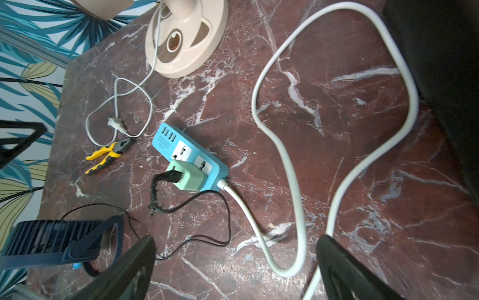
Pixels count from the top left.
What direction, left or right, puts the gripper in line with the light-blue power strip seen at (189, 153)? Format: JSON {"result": "left"}
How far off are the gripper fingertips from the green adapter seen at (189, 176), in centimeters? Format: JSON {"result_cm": 14.2}
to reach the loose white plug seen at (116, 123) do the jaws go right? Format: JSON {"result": false}
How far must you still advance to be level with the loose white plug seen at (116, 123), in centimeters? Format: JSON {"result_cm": 33.1}
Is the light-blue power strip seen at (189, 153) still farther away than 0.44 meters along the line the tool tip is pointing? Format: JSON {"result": false}
